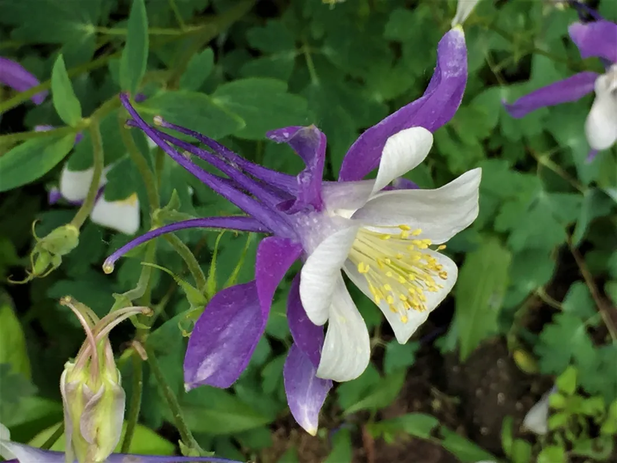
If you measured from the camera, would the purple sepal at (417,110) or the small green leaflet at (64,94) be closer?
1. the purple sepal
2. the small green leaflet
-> 1.
